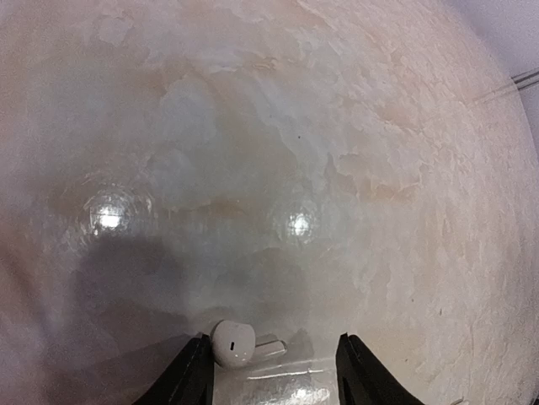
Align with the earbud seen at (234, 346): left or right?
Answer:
left
